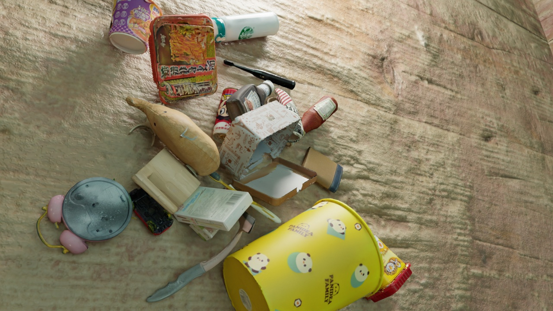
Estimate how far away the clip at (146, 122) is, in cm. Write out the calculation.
Opposite edges: (128, 134), (162, 103)
True size ≈ 10.0 cm
Size in pixels = √((162 - 128)² + (134 - 103)²) = 46 px
Focal length ≈ 400 px
Depth = focal length · true size / size in pixels = 400 · 10.0 / 46 = 87.0 cm
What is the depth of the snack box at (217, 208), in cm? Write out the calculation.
Opposite edges: (173, 214), (252, 199)
True size ≈ 16.1 cm
Size in pixels = √((252 - 173)² + (214 - 199)²) = 80 px
Depth = focal length · true size / size in pixels = 400 · 16.1 / 80 = 80.5 cm
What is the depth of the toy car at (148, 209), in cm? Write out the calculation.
Opposite edges: (131, 190), (166, 230)
True size ≈ 10.5 cm
Size in pixels = √((166 - 131)² + (230 - 190)²) = 53 px
Depth = focal length · true size / size in pixels = 400 · 10.5 / 53 = 79.2 cm
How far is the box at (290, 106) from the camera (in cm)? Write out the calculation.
Opposite edges: (275, 88), (298, 140)
True size ≈ 14.8 cm
Size in pixels = √((298 - 275)² + (140 - 88)²) = 57 px
Depth = focal length · true size / size in pixels = 400 · 14.8 / 57 = 103.9 cm
